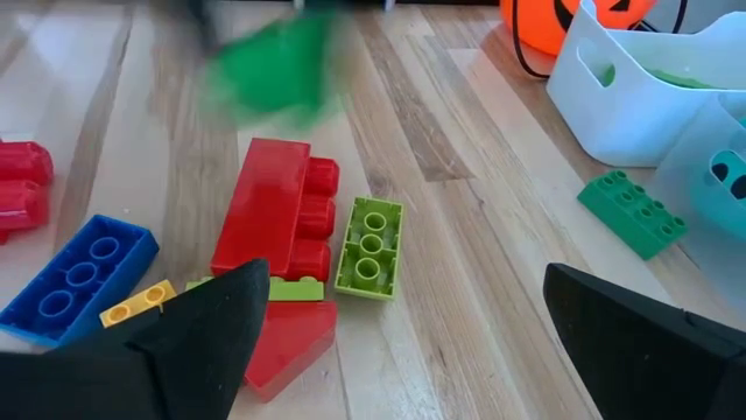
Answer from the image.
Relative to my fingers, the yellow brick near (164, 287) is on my left.
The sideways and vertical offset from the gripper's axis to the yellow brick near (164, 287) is 4.5 inches to the left and 1.7 inches down.
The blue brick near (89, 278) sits 6.9 inches from the gripper's fingertips.
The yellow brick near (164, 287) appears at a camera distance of 7.3 inches.
